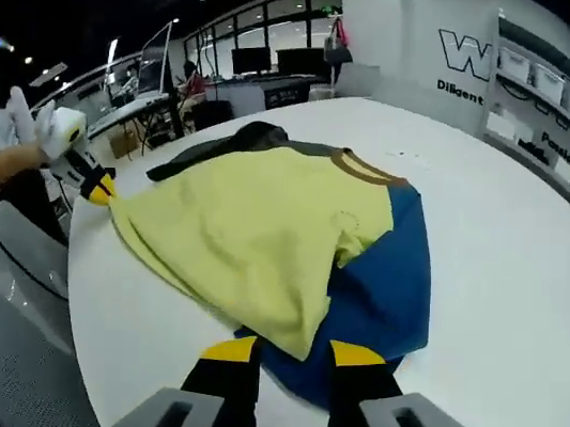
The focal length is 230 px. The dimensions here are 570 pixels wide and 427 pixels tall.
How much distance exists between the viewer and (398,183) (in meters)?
0.306

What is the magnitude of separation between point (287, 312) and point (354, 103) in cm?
94.4

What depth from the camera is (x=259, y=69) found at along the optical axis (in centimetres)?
251.8

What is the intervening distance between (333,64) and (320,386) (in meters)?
2.701

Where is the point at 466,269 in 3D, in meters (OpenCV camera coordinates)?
(0.198, 0.054, 0.181)

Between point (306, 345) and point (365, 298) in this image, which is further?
point (365, 298)

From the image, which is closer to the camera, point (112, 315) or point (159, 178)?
point (112, 315)

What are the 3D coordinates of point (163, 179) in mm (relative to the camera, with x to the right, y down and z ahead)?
(-217, -65, 359)

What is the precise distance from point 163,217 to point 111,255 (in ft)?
0.289

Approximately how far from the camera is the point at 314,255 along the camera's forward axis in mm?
185

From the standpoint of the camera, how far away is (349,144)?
0.435 meters

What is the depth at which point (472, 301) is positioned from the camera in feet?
0.493

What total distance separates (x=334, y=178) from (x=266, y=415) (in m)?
0.289

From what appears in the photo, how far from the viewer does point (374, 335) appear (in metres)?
0.137

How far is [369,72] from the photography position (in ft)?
5.813

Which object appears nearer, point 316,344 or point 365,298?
point 316,344

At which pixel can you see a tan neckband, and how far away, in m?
(361, 169), 0.339 m

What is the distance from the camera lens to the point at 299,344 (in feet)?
0.431
